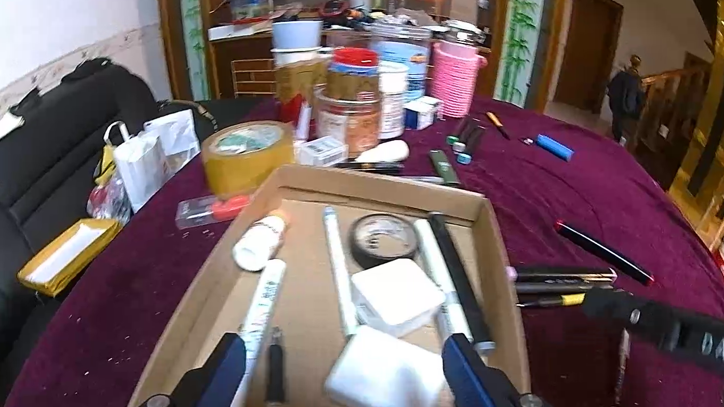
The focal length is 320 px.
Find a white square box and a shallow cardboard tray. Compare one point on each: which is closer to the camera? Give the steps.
White square box: pixel (398, 296), depth ≈ 20.1 cm
Shallow cardboard tray: pixel (488, 234), depth ≈ 25.2 cm
Depths: 20.1 < 25.2
Closer: white square box
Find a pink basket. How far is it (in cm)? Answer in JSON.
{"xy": [455, 78], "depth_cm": 47.5}
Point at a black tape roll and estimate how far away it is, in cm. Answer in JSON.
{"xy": [382, 239], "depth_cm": 27.6}
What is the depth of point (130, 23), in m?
1.026
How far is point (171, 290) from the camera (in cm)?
23.6
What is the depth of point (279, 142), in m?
0.321
